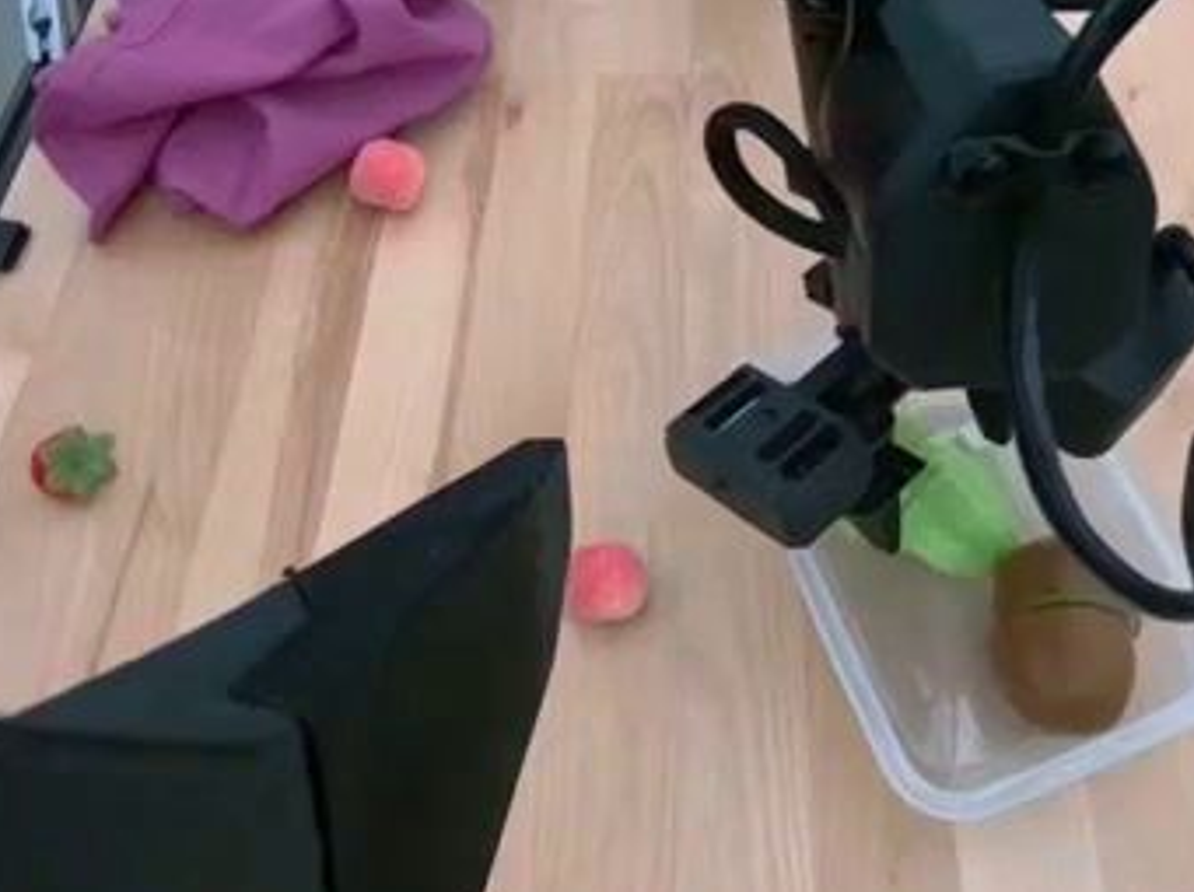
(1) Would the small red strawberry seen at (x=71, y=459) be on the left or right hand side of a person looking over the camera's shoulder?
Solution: left
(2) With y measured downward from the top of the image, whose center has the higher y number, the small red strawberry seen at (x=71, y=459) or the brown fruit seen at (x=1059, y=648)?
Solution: the brown fruit
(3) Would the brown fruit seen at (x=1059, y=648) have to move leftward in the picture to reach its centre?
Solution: yes
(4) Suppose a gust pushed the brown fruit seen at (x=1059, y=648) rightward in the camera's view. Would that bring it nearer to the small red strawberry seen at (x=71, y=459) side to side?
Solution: no
